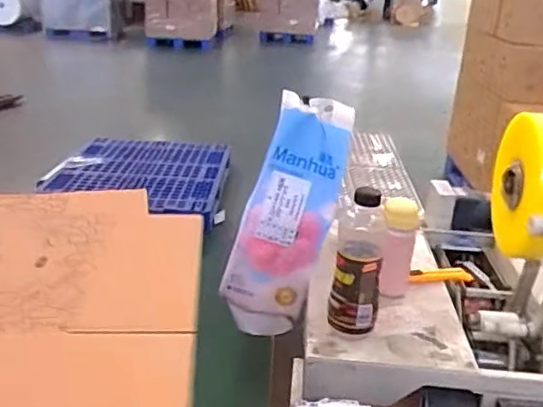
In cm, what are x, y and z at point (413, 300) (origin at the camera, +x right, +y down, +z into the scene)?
(25.7, 17.5, 104.4)

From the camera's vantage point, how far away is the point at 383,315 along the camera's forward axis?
38.35 inches

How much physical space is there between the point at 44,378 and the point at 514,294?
831 mm

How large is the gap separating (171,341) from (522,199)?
0.594 m

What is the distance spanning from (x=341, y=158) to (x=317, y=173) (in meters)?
0.053

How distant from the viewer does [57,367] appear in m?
0.588

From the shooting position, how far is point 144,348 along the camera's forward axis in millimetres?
626

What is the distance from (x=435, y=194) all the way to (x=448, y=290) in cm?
31.5

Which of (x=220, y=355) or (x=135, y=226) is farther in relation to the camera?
(x=220, y=355)

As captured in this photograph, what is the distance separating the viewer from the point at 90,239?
0.853m

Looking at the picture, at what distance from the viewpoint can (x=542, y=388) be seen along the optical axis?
869 millimetres

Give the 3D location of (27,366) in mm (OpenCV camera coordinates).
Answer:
(-247, 164, 585)

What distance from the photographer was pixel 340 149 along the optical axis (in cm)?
105.9

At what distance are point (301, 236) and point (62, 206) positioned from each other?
42.0 cm

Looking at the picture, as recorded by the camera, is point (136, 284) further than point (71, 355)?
Yes

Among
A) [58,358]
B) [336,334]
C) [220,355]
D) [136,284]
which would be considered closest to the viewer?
[58,358]

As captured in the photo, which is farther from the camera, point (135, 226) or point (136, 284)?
point (135, 226)

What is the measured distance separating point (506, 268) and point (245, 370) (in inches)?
36.70

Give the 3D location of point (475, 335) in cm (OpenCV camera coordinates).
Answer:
(36.1, 23.3, 102.1)

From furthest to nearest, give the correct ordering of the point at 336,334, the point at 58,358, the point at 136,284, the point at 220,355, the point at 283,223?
the point at 220,355 > the point at 283,223 > the point at 336,334 > the point at 136,284 > the point at 58,358

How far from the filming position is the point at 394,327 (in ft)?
3.147

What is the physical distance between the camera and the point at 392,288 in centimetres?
103.3

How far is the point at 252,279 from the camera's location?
1.078 m
